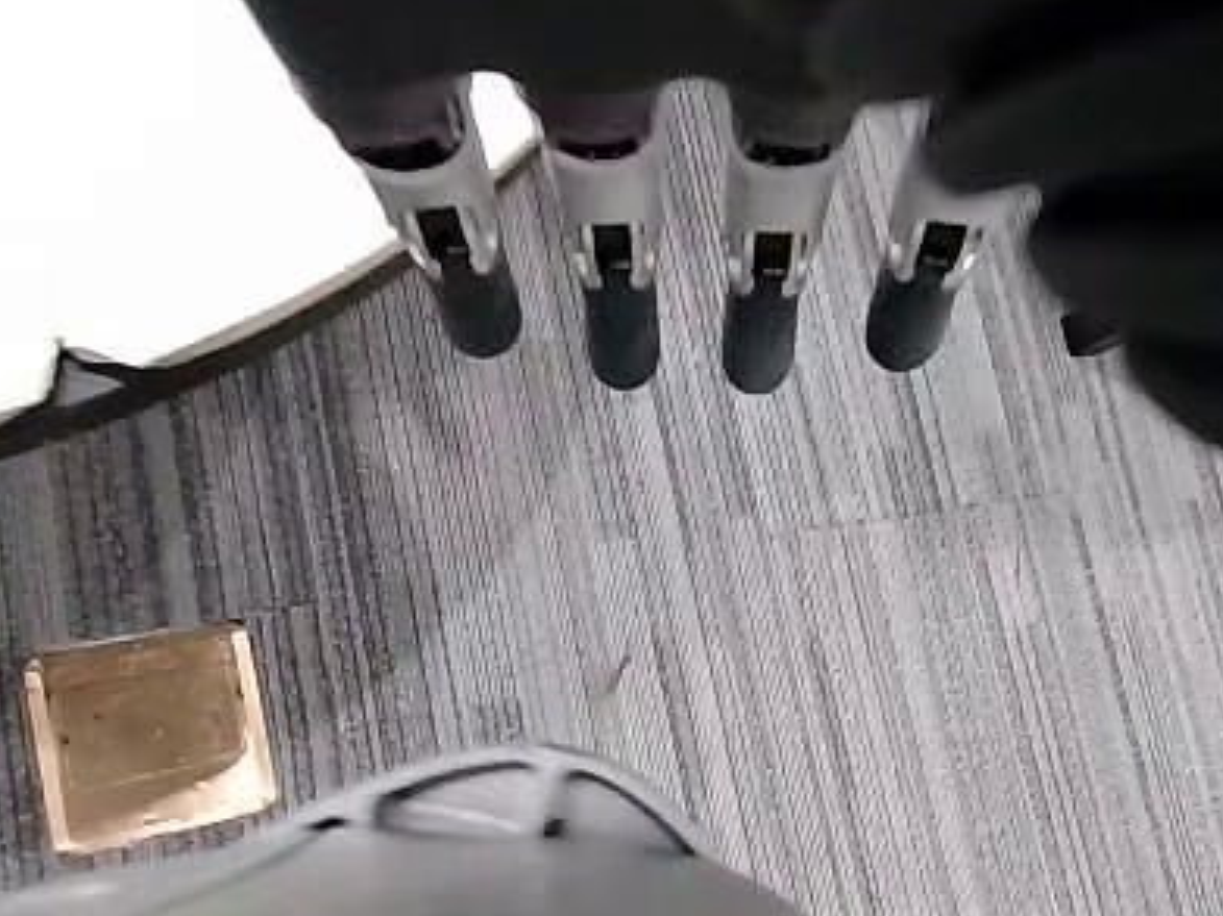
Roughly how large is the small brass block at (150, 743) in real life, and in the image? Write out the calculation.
True size ~ 10.0 cm
Endpoints: (131, 636), (168, 836)
Size in pixels = sqrt((168 - 131)**2 + (836 - 636)**2) = 203 px
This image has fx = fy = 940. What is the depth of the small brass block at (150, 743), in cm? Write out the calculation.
Distance from the camera = focal length * true size / size in pixels = 940 * 10.0 / 203 = 46.3 cm
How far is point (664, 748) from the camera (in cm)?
58.1
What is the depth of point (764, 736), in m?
0.61
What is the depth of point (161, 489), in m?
0.50
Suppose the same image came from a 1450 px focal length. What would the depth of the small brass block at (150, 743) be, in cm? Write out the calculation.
Distance from the camera = focal length * true size / size in pixels = 1450 * 10.0 / 203 = 71.4 cm
